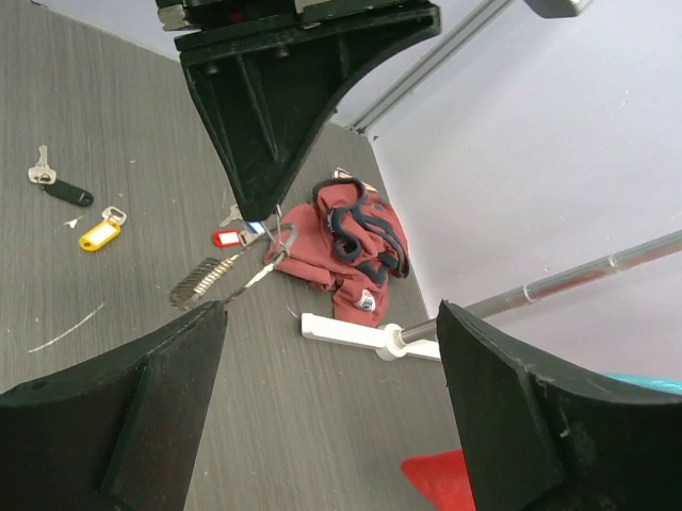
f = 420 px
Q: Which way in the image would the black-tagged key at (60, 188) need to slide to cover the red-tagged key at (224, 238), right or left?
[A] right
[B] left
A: A
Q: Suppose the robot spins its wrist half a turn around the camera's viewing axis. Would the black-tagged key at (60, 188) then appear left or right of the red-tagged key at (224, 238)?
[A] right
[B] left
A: A
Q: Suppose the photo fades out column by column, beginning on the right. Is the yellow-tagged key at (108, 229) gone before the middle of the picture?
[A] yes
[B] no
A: B
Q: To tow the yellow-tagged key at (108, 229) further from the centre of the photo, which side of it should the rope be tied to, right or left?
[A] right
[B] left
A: B
